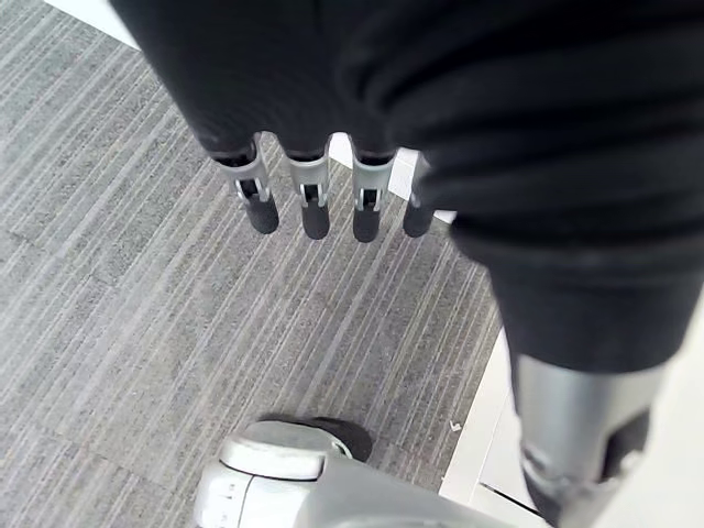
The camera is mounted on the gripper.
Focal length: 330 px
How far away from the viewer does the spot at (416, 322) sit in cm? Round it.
64 centimetres
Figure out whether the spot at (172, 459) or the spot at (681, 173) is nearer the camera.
The spot at (681, 173)
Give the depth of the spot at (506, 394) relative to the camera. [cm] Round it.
54 centimetres
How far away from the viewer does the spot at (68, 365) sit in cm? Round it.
53 centimetres
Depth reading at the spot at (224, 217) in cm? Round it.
62 centimetres
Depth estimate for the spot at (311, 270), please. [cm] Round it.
62 centimetres
